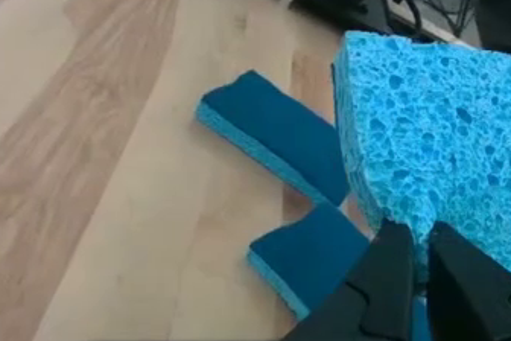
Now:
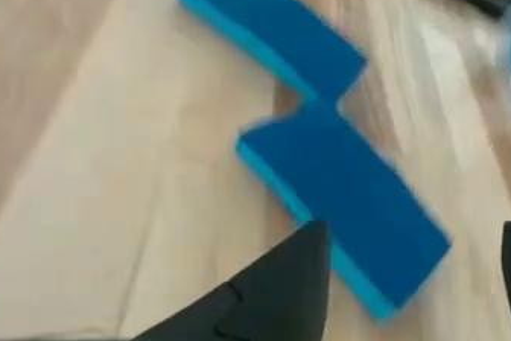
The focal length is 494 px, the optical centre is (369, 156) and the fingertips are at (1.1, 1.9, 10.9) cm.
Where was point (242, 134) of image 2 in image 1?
[252, 242]
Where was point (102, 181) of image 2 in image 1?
[126, 300]
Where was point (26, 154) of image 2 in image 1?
[59, 279]
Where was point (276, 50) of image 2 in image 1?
[284, 158]
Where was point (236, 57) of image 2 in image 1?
[249, 167]
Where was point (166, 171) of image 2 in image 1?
[184, 286]
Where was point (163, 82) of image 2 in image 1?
[182, 198]
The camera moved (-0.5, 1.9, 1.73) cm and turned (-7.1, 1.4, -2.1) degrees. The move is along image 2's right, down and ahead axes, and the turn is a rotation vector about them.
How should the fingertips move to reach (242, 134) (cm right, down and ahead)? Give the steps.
Match in image 1: (252, 242)
Lens distortion: small
Without the rotation = (252, 242) rotated by (7.1, -1.4, 2.1) degrees = (239, 176)
Parallax in y = 176 − 134 = 42 px
Pixels from centre = 176 − 156 = 20 px
Depth = (focal length × move down − pixels from centre × move ahead) / parallax = (494 × 1.9 − 20 × 1.73) / 42 = (938.6 − 34.6) / 42 = 904 / 42 = 21.5 cm
Right of the camera = (x − centre x) × depth / focal length = (242 − 369) × 21.5 / 494 = -5.5 cm
Down from the camera = (y − centre y) × depth / focal length = (134 − 156) × 21.5 / 494 = -1.0 cm
From the fingertips = (right, down, depth) − fingertips = (-5.5, -1.0, 21.5) − (1.1, 1.9, 10.9) = (-6.6, -2.9, 10.6) cm
Is that point where the fingertips would close? no
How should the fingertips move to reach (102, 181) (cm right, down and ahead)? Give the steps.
Match in image 1: (126, 300)
Lens distortion: small
Without the rotation = (126, 300) rotated by (7.1, -1.4, 2.1) degrees = (114, 228)
Parallax in y = 228 − 181 = 47 px
Pixels from centre = 228 − 156 = 72 px
Depth = (focal length × move down − pixels from centre × move ahead) / parallax = (494 × 1.9 − 72 × 1.73) / 47 = (938.6 − 124.56) / 47 = 814.04 / 47 = 17.3 cm
Right of the camera = (x − centre x) × depth / focal length = (102 − 369) × 17.3 / 494 = -9.4 cm
Down from the camera = (y − centre y) × depth / focal length = (181 − 156) × 17.3 / 494 = 0.9 cm
From the fingertips = (right, down, depth) − fingertips = (-9.4, 0.9, 17.3) − (1.1, 1.9, 10.9) = (-10.5, -1.0, 6.4) cm
Is that point where the fingertips would close? no
